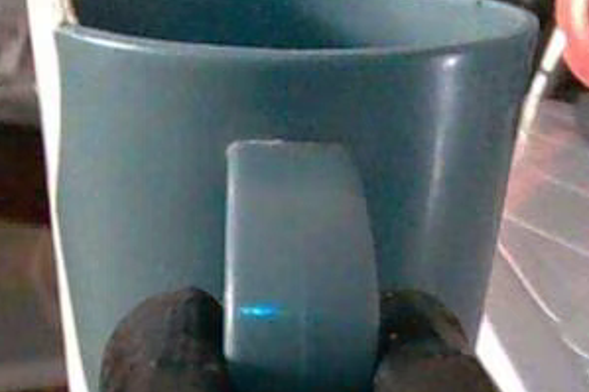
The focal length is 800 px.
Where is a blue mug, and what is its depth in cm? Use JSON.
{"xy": [284, 148], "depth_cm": 9.4}
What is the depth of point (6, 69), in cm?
48.1
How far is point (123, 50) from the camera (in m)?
0.101
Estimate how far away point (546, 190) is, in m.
0.418
